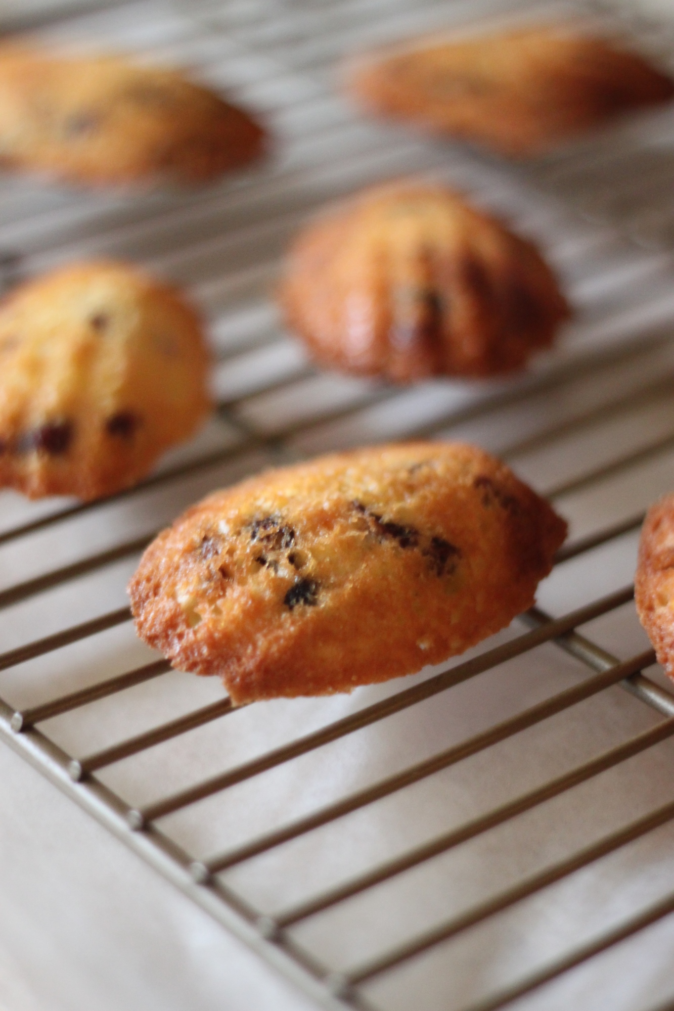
Operator: What distance is the shell-shaped cookie near (345, 569) from the camera at? No need to be exact. Reply in plain English.
Robot: About 30 centimetres from the camera.
Operator: Tell me how far into the scene the dark chocolate chunk near (390, 527) sits, measured from the camera. No need to be exact. Reply in plain English.
Robot: Roughly 31 centimetres.
Operator: Along its longest axis, how long is the shell-shaped cookie near (345, 569)? No need to be exact. Reply in plain English.
Robot: Maybe 7 centimetres.
